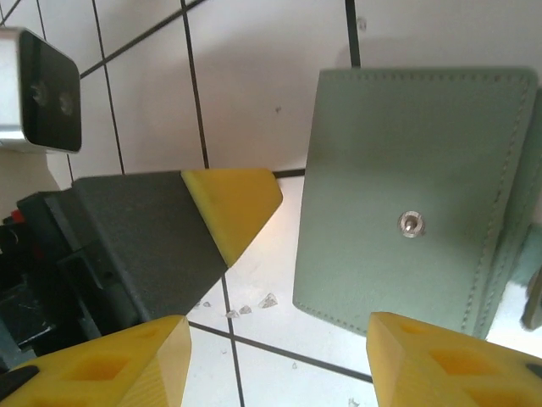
**Question:** If I wanted my jaws lined up with the metal snap at (411, 225), how far would I slide sideways? Roughly is fine. Don't use digits.
**Answer:** Right by five centimetres.

**Question:** By how much should the gripper move forward to bring its tips level with the metal snap at (411, 225)? Roughly is fine. Don't use digits.
**Answer:** Four centimetres.

